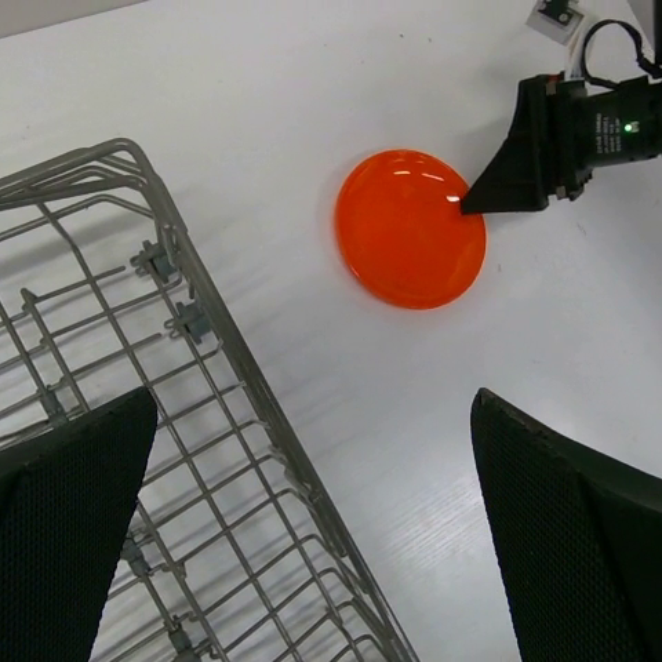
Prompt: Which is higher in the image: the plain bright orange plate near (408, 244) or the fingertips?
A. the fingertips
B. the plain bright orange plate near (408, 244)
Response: B. the plain bright orange plate near (408, 244)

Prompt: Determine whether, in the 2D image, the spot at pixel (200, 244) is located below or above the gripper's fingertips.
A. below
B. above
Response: B. above

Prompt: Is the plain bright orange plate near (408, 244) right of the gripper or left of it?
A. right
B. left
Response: A. right

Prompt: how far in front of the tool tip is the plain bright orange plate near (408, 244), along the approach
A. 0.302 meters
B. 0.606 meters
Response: A. 0.302 meters

